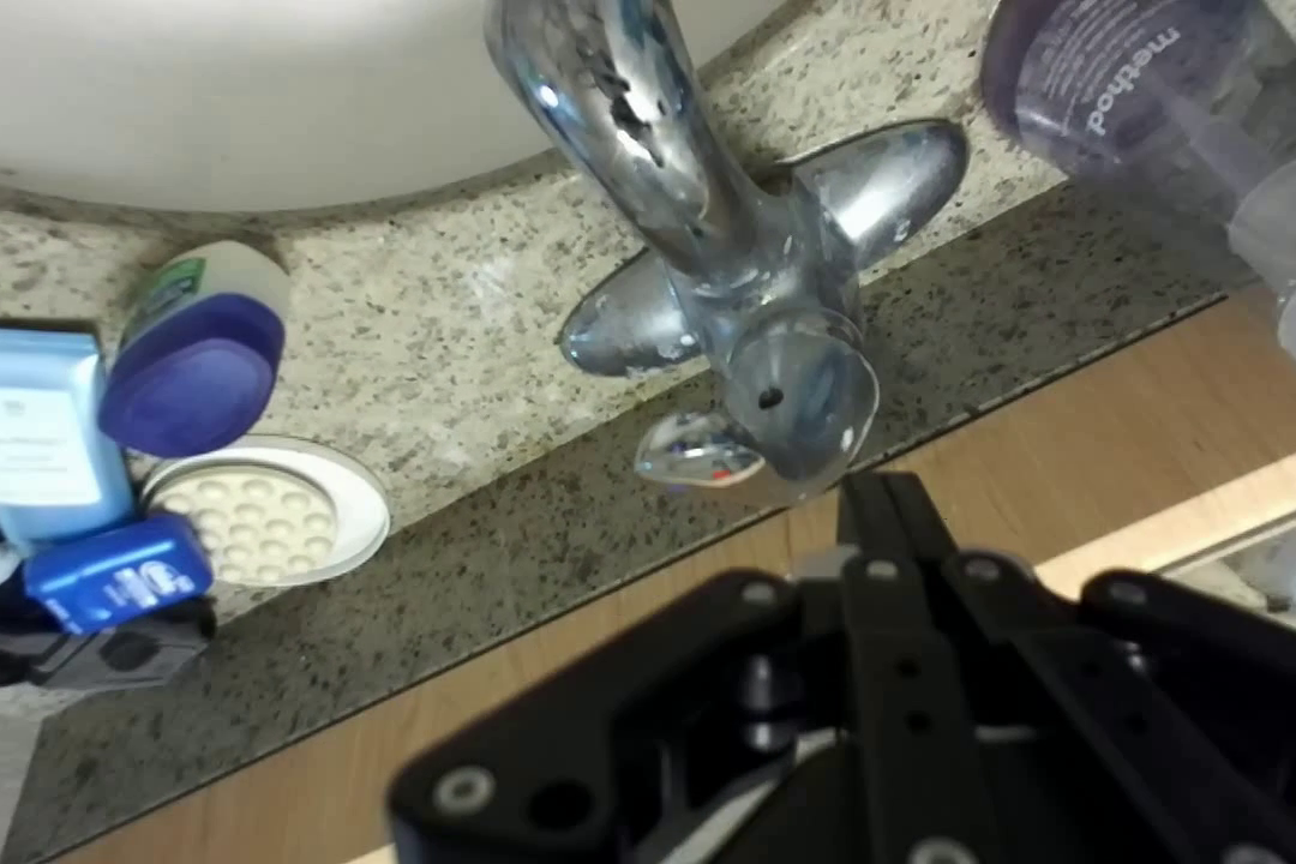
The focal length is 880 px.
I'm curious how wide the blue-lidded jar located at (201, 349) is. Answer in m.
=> 0.04m.
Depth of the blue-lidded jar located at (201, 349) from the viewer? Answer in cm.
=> 24cm.
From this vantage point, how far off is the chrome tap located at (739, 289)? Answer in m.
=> 0.25m.
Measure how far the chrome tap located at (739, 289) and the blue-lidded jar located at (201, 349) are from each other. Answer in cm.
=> 15cm.
